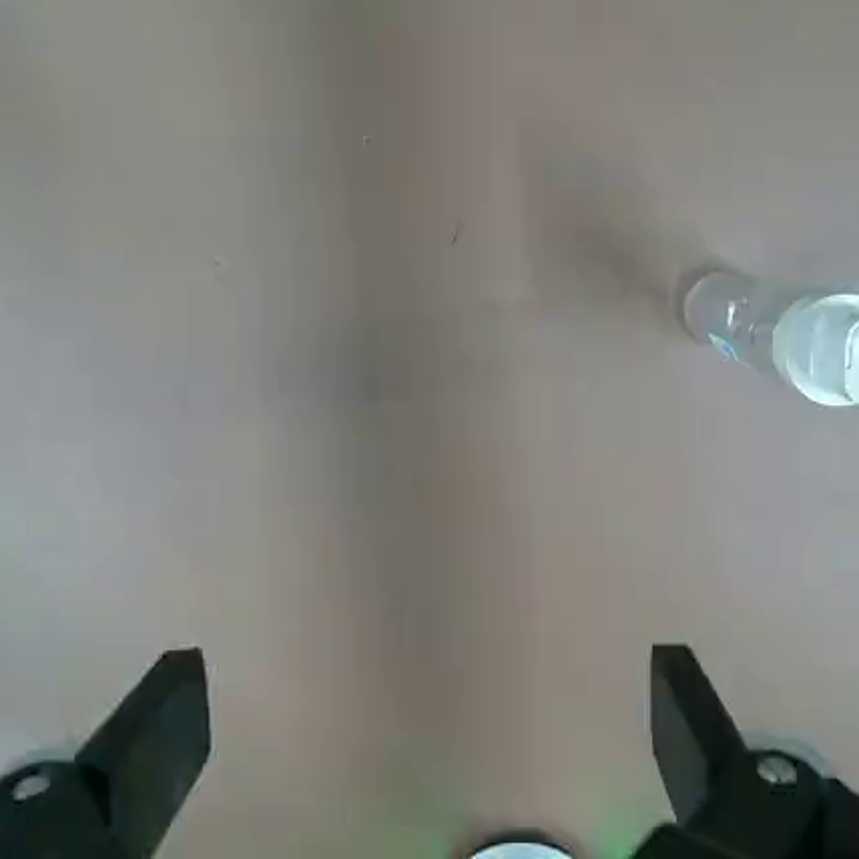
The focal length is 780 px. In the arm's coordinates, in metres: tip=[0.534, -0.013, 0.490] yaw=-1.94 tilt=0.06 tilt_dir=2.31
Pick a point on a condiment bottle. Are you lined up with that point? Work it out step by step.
Condiment bottle: pixel (797, 342)
Spot straight below the gripper: (485, 347)
Offset right in the image ≈ 0.170 m
Offset up in the image ≈ 0.029 m
Image right, in the arm's axes = (cos(yaw), sin(yaw)) = (cos(-1.94), sin(-1.94)) = (-0.361, -0.933)
Image up, in the arm's axes = (-sin(yaw), cos(yaw)) = (0.933, -0.361)
Move = offset right * image right + offset up * image up = 0.170 * (-0.361, -0.933) + 0.029 * (0.933, -0.361) = (-0.034, -0.169) m
Goal = tip + move = (0.534, -0.013) + (-0.034, -0.169) = (0.500, -0.182) m
Distance to move = sqrt((-0.034)^2 + (-0.169)^2) = 0.172 m
Lined up (within 0.02 m)? 0.172 >= 0.02, so no
